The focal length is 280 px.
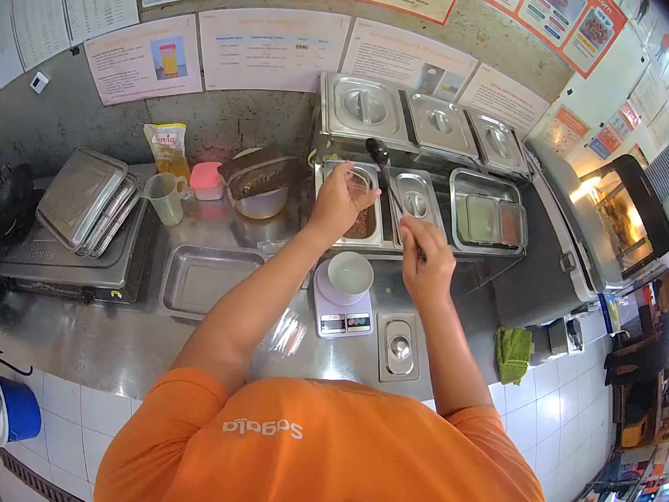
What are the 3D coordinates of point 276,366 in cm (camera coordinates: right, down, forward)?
(-13.4, 26.8, 58.7)

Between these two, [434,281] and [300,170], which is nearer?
[434,281]

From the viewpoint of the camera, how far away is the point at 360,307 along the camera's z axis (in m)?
0.663

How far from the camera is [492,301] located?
792mm

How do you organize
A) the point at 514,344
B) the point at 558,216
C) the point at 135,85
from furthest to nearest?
the point at 514,344 > the point at 558,216 > the point at 135,85

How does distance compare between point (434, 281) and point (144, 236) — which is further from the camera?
point (144, 236)

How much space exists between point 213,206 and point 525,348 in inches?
44.63

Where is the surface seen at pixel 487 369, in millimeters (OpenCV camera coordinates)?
(488, 367, 713)

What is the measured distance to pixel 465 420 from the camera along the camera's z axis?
0.299 meters

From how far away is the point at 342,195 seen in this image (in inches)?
16.35

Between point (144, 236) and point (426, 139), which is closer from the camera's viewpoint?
point (426, 139)

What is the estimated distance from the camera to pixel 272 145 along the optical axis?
2.329 ft

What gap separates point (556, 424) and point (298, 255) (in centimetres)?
264.2

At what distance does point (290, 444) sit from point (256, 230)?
727 mm

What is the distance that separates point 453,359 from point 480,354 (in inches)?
21.83

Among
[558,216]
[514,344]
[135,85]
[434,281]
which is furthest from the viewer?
[514,344]

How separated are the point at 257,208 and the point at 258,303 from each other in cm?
46.1

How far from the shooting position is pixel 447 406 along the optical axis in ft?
1.142

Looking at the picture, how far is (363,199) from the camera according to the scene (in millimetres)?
419

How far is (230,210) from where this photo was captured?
0.813m

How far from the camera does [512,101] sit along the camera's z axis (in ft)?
1.837

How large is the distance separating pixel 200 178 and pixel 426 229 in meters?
0.638

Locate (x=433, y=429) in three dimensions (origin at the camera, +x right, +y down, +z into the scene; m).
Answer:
(0.108, 0.186, 0.232)
